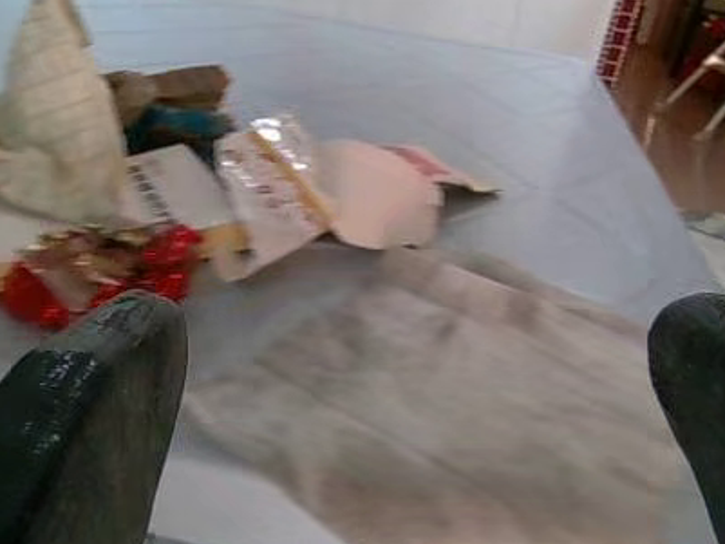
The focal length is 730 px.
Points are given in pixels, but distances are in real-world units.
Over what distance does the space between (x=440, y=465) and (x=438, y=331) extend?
0.079 meters

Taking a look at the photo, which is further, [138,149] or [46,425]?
[138,149]

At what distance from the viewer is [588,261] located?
420 mm

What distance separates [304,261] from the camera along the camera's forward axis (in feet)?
1.174

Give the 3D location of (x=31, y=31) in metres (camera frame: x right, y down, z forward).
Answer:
(-0.169, -0.123, 0.370)

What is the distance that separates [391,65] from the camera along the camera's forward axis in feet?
2.501

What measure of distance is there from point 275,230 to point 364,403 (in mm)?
88

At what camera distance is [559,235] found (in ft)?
1.456

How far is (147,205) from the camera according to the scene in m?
0.373

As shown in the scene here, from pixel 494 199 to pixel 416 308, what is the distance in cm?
16.3

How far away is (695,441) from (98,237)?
0.782 feet

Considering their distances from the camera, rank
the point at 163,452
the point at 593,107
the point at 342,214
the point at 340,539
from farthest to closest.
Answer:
the point at 593,107 > the point at 342,214 > the point at 340,539 > the point at 163,452

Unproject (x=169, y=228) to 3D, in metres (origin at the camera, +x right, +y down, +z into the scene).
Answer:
(-0.079, -0.018, 0.297)

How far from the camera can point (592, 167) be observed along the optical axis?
1.855 feet

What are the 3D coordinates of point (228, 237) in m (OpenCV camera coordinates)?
(-0.064, -0.016, 0.350)

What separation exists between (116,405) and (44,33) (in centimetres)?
35.1

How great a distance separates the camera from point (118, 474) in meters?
0.075

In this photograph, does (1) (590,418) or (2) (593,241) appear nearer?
(1) (590,418)

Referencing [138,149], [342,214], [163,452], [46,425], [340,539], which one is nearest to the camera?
[46,425]

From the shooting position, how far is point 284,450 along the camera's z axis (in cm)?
25.0

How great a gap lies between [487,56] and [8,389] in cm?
84.7

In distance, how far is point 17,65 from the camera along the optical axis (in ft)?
1.233

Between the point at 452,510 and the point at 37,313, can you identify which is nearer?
the point at 452,510
